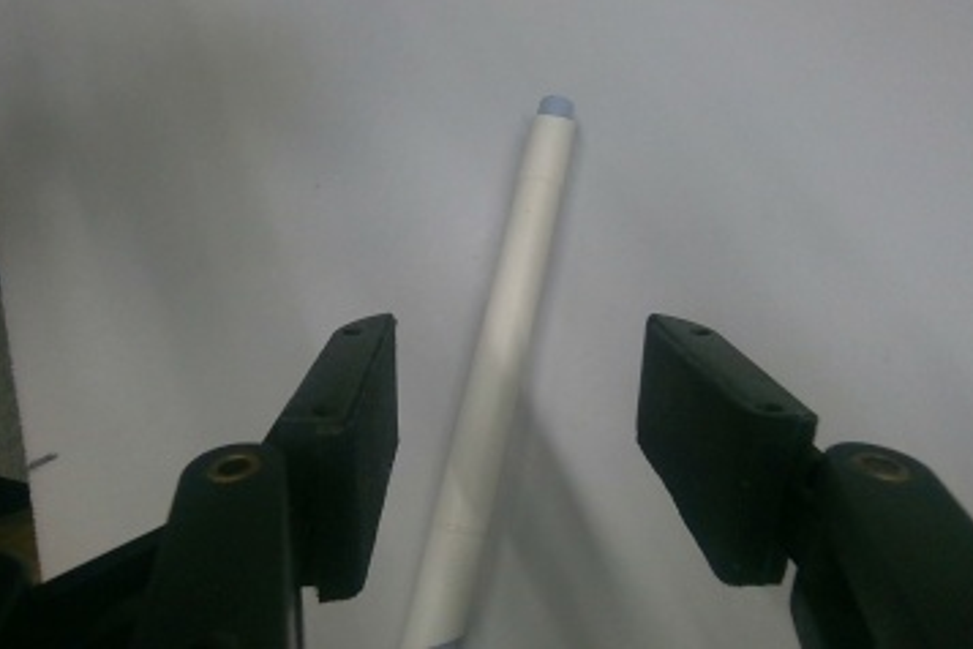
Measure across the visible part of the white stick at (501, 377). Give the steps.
Physical size: about 1.3 cm
Opposite edges: (472, 370), (522, 382)
Apparent size = sqrt((522 - 472)^2 + (382 - 370)^2) = 51 px
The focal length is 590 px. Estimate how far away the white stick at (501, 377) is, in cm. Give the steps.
Distance from the camera = focal length * physical size / apparent size = 590 * 1.3 / 51 = 15.0 cm
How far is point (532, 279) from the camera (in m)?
0.153
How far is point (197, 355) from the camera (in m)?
0.166
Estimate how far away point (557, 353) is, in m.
0.156
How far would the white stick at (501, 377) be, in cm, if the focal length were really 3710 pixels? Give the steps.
Distance from the camera = focal length * physical size / apparent size = 3710 * 1.3 / 51 = 94.6 cm
